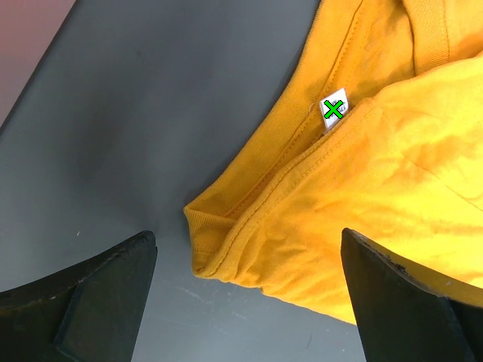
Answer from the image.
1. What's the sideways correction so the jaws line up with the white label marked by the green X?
Right 4.2 cm
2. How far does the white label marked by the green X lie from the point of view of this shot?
15.8 cm
